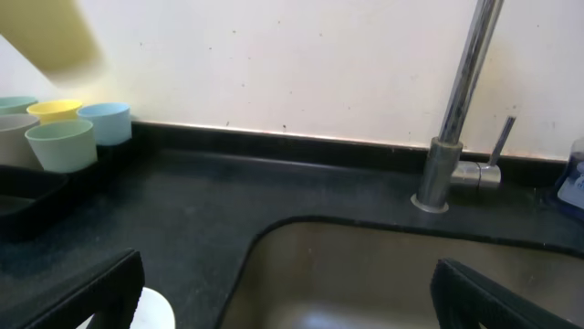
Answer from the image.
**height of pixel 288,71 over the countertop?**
Approx. 14.9 centimetres.

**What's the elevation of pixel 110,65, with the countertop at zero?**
Approx. 14.3 centimetres.

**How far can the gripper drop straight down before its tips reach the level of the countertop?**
Approx. 16.8 centimetres.

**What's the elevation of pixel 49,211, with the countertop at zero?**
Approx. 2.0 centimetres.

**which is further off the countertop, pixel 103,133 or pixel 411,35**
Pixel 411,35.

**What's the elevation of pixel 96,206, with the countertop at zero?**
Approx. 0.0 centimetres.

